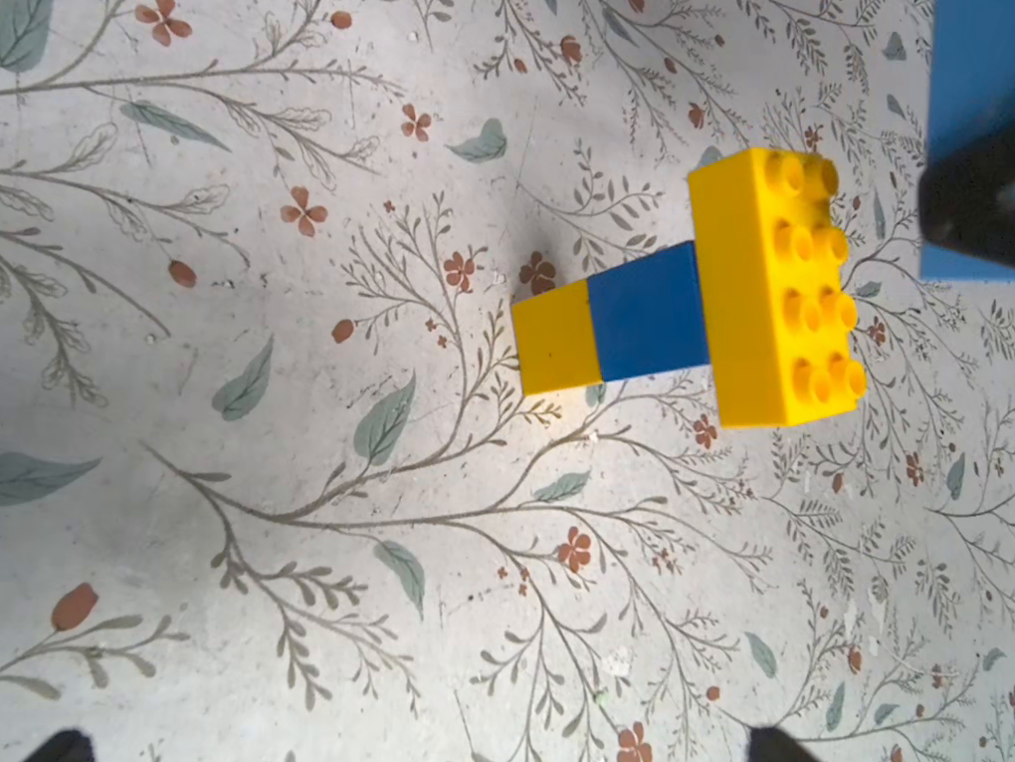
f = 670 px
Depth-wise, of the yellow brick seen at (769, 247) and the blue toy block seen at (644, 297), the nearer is the yellow brick.
